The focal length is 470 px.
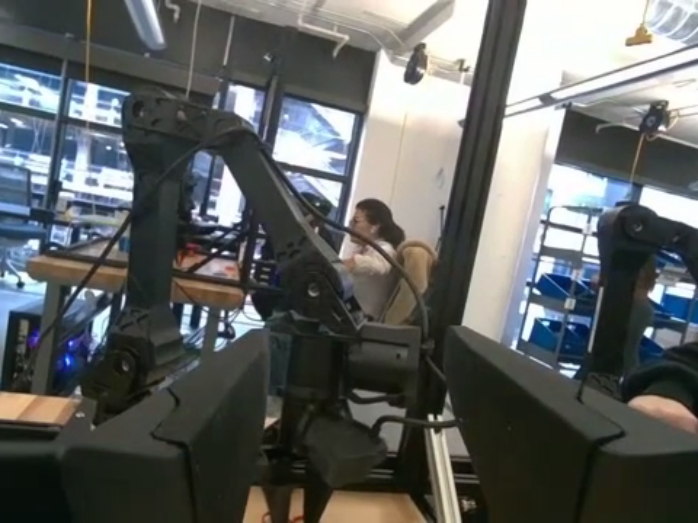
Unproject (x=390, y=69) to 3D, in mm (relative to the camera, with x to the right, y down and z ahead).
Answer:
(371, -1759, 4339)

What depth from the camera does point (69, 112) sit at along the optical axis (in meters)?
3.731

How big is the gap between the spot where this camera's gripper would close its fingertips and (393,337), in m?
0.348

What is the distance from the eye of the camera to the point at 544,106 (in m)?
3.707

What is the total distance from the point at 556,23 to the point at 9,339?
3.939 meters

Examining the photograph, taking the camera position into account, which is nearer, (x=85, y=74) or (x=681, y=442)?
(x=681, y=442)

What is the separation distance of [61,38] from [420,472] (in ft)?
14.742

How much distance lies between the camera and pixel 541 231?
4.446 metres

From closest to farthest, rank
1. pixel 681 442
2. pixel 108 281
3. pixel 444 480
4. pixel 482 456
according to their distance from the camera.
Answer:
pixel 681 442, pixel 482 456, pixel 444 480, pixel 108 281

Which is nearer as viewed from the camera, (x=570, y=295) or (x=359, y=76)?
(x=570, y=295)

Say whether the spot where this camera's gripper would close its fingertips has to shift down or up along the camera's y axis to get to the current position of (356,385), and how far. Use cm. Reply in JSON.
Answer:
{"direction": "down", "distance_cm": 9.7}

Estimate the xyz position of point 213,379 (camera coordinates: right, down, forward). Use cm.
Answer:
(-2.2, 1.9, 7.5)

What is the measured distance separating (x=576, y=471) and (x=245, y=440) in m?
0.051

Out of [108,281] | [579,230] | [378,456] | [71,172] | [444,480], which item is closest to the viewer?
[378,456]

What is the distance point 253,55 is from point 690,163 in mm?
4463

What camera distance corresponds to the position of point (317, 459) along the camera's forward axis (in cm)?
42.1

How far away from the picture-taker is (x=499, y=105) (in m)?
0.563

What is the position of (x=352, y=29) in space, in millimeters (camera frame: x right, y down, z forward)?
(26, -2057, 4190)

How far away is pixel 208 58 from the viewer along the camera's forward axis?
13.177 ft

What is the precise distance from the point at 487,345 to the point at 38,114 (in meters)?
4.583

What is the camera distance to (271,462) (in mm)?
438

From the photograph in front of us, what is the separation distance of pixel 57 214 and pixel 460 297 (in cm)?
406.3

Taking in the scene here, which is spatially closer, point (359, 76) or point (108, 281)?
point (108, 281)

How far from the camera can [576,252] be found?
447.0 centimetres

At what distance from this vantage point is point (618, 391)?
2.074 feet

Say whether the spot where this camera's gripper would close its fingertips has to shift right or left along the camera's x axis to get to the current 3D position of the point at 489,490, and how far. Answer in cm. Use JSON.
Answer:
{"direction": "right", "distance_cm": 2.2}

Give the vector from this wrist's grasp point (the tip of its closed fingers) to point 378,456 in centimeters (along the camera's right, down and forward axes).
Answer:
(2.3, 15.5, 31.2)
